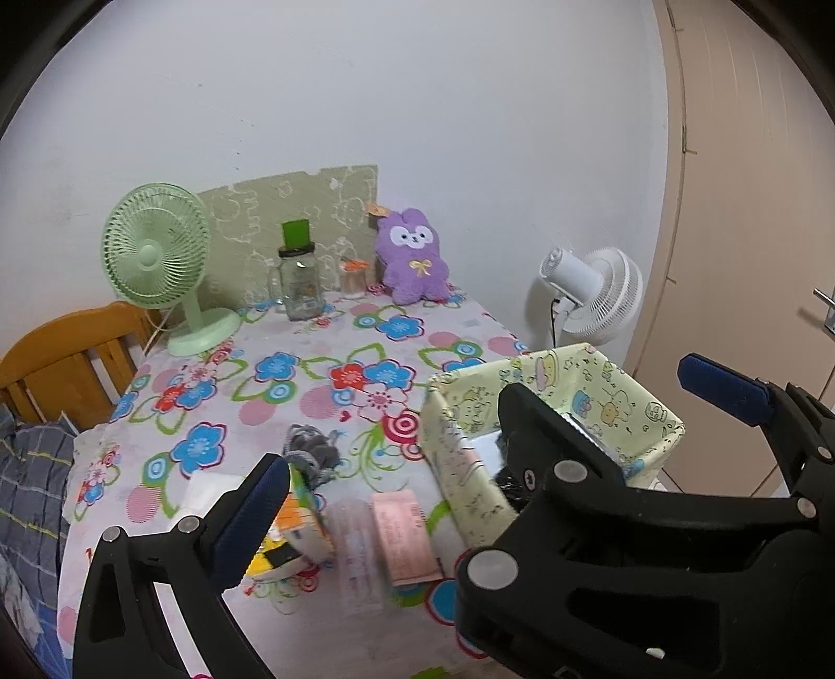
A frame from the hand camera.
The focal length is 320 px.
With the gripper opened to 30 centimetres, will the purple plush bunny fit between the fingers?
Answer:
yes
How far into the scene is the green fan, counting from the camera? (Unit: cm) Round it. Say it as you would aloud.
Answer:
thirty-four centimetres
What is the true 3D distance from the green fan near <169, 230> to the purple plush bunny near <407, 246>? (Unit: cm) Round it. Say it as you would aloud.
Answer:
forty-five centimetres
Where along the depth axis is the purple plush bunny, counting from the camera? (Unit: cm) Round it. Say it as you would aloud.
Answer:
sixty-two centimetres
